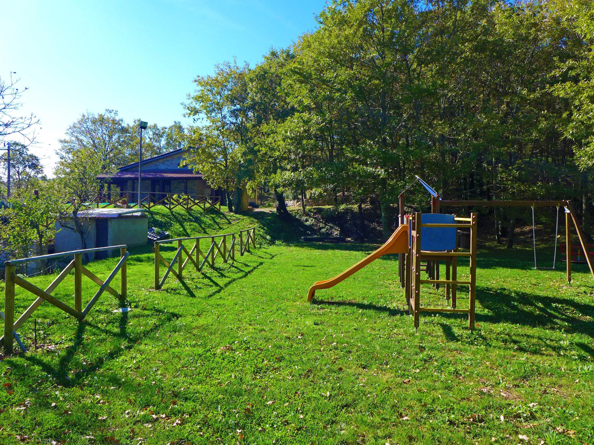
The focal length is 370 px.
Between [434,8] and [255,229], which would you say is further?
[255,229]

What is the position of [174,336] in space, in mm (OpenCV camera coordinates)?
(-2017, 1879, 6035)

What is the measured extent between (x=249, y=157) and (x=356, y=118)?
8.77m

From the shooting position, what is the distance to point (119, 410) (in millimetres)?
3877

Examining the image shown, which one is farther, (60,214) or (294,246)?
(294,246)

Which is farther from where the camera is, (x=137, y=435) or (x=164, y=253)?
(x=164, y=253)

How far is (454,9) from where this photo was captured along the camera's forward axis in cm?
1948

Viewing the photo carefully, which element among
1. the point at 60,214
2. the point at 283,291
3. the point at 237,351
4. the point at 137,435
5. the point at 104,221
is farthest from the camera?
the point at 104,221

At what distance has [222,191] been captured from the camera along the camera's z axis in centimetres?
3675

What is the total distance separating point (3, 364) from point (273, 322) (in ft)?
13.2

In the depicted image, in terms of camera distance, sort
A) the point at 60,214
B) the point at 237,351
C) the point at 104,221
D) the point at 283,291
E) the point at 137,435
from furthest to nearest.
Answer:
the point at 104,221
the point at 60,214
the point at 283,291
the point at 237,351
the point at 137,435

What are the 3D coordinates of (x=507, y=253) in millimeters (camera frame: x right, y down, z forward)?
(11200, 1642, 19484)

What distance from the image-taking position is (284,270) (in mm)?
12727

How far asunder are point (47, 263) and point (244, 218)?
48.7ft

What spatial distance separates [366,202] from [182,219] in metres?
15.2

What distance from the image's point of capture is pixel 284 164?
23672mm

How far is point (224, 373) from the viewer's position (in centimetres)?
482

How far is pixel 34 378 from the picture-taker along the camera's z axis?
436 centimetres

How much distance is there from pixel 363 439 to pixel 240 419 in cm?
127

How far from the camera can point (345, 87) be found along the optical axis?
784 inches

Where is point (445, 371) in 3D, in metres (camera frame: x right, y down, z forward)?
(2.03, 2.04, 5.00)

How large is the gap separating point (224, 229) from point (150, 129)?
4226 centimetres

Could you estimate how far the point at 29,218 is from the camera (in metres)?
13.7
